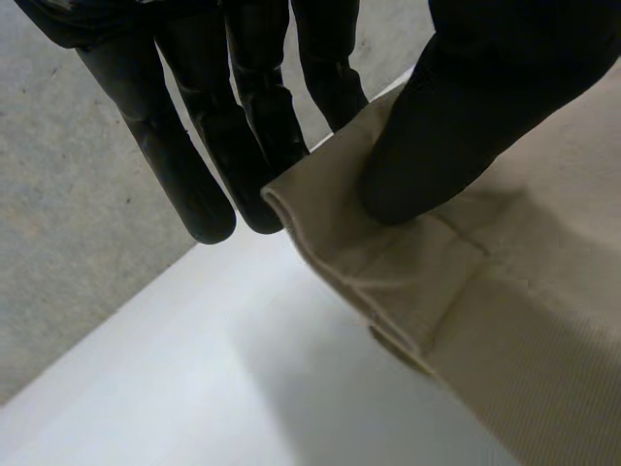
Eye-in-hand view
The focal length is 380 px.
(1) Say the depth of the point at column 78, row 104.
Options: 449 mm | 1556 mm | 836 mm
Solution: 449 mm
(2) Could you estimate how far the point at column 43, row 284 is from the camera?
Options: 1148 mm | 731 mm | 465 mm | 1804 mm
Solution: 465 mm
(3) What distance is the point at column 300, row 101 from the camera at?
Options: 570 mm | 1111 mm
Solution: 570 mm
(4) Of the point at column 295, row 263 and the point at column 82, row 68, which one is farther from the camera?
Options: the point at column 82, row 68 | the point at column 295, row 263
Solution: the point at column 82, row 68
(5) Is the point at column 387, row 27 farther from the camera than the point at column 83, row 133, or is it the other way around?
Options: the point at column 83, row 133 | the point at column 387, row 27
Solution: the point at column 387, row 27
